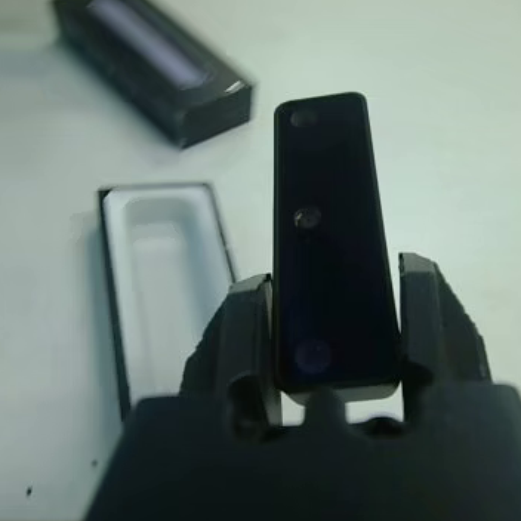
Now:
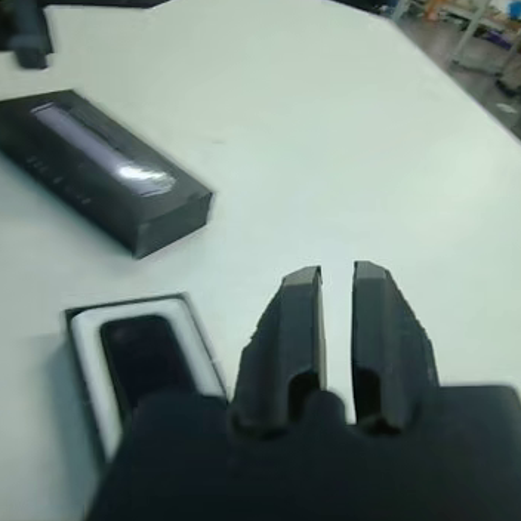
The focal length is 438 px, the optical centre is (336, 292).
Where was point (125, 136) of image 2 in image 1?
[171, 28]
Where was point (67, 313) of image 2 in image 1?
[100, 192]
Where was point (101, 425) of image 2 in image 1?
[116, 292]
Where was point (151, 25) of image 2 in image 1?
out of view
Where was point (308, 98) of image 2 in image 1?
out of view
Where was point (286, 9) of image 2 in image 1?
out of view
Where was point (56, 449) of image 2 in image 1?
[88, 311]
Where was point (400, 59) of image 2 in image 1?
out of view
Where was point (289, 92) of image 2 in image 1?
out of view
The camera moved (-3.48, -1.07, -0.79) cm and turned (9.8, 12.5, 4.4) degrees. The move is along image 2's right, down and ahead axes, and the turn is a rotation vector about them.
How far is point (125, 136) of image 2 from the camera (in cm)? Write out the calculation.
In image 1: (171, 28)
Lens distortion: small
Without the rotation = (171, 28) rotated by (-9.8, -12.5, -4.4) degrees = (52, 115)
Shift in x = 52 - 125 = -73 px
Pixels from centre = 52 - 336 = -284 px
Depth = (focal length * move right - pixels from centre * move ahead) / shift = (438 * (-3.48) - (-284) * (-0.79)) / (-73) = (-1524.24 - 224.36) / (-73) = -1748.6 / (-73) = 24.0 cm
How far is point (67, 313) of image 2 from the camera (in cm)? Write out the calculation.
In image 1: (100, 192)
Lens distortion: small
Without the rotation = (100, 192) rotated by (-9.8, -12.5, -4.4) degrees = (-40, 284)
Shift in x = -40 - 67 = -107 px
Pixels from centre = -40 - 336 = -376 px
Depth = (focal length * move right - pixels from centre * move ahead) / shift = (438 * (-3.48) - (-376) * (-0.79)) / (-107) = (-1524.24 - 297.04) / (-107) = -1821.28 / (-107) = 17.0 cm
